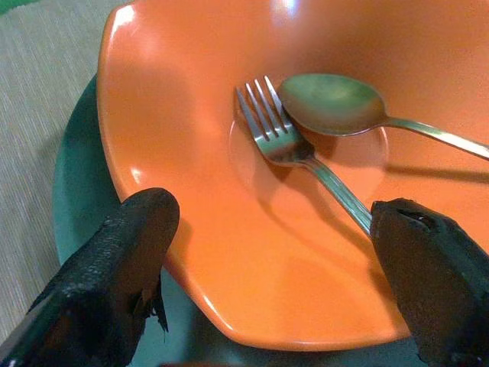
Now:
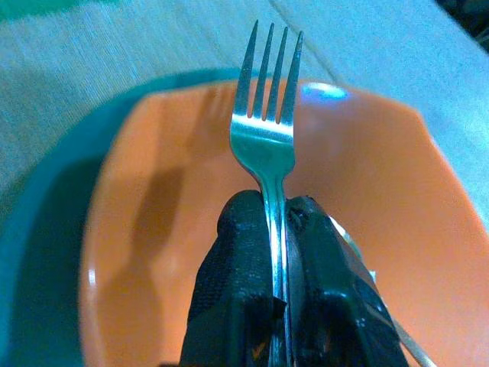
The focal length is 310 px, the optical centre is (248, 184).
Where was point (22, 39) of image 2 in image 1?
out of view
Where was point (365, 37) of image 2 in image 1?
out of view
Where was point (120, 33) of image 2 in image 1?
out of view
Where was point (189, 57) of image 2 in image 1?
out of view
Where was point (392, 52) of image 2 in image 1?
out of view
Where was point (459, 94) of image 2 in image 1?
out of view
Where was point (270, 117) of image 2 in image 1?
moved
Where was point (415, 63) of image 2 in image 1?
out of view
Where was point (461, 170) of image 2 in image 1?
out of view
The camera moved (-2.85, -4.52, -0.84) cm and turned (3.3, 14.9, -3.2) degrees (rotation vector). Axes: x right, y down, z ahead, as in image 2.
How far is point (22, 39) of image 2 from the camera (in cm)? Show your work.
In image 1: out of view, so can't triangulate
Estimated depth: about 18.4 cm
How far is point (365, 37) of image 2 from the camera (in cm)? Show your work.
In image 1: out of view, so can't triangulate
Estimated depth: about 31.3 cm
